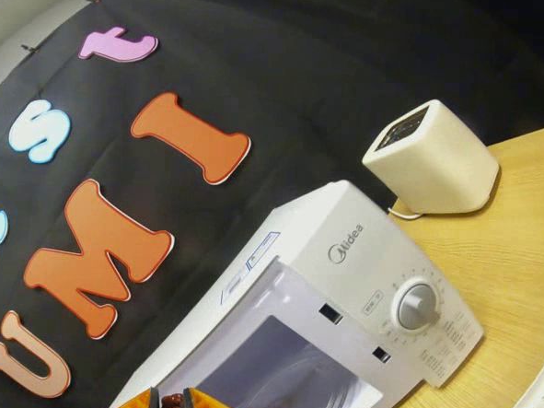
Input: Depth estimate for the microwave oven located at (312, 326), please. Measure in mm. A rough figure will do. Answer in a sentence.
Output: From the lens, the microwave oven located at (312, 326) is about 228mm away.
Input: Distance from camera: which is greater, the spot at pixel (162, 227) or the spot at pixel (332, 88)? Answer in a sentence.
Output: Depth comparison of the spot at pixel (162, 227) and the spot at pixel (332, 88): the farther is the spot at pixel (332, 88).
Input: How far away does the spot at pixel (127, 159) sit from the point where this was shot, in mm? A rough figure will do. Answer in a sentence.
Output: The distance between the camera and the spot at pixel (127, 159) comes out to 696mm.
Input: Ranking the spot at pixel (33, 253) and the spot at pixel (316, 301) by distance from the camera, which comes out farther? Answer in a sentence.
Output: As for the spot at pixel (33, 253) and the spot at pixel (316, 301), the farther away is the spot at pixel (33, 253).
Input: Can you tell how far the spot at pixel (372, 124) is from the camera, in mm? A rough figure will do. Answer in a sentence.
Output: The photo places the spot at pixel (372, 124) at a depth of 788mm.
